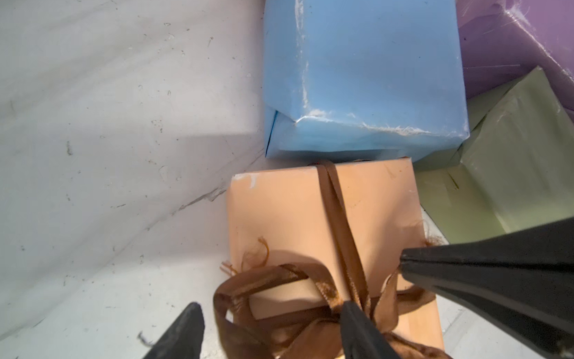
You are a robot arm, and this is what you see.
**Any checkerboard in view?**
No.

**Guess how far pixel 457,327 is from the lens. Report lengths in inches.**
It's 9.4 inches away.

**Depth comparison between the olive green box and pixel 384,135: which is farther?**
The more distant is the olive green box.

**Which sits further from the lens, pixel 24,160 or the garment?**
The camera can't see the garment from here.

